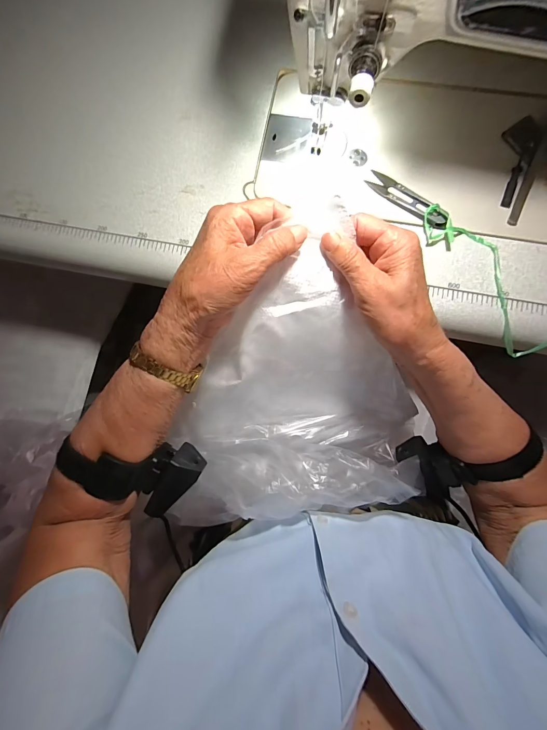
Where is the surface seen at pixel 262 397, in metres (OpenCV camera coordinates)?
(-0.011, 0.032, 0.305)

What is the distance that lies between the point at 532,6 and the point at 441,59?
214 mm

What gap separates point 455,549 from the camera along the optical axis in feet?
0.832

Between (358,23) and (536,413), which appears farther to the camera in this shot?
(536,413)

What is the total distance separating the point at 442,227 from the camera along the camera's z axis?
1.069ft

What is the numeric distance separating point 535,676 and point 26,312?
814 millimetres

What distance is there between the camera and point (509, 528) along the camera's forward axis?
0.900 feet

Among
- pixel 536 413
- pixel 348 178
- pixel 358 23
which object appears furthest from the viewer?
pixel 536 413

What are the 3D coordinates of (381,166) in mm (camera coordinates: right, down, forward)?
(123, -225, 348)

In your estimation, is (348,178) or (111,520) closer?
(111,520)

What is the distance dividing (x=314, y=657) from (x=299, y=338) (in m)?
0.224

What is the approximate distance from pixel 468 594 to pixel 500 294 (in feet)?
0.898

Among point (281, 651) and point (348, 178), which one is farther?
point (348, 178)

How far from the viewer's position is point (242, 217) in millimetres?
216

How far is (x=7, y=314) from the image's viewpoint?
0.607m

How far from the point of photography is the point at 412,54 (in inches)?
13.78

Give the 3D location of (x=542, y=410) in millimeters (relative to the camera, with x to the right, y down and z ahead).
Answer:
(488, 83, 556)

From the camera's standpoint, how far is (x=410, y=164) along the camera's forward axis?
35.0 cm

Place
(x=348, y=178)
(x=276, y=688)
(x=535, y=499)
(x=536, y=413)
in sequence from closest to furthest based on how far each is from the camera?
(x=276, y=688) < (x=535, y=499) < (x=348, y=178) < (x=536, y=413)

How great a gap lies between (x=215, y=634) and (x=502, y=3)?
426 millimetres

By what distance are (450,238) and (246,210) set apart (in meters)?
0.229

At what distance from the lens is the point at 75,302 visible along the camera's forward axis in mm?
603

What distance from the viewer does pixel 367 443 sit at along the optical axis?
1.115 ft
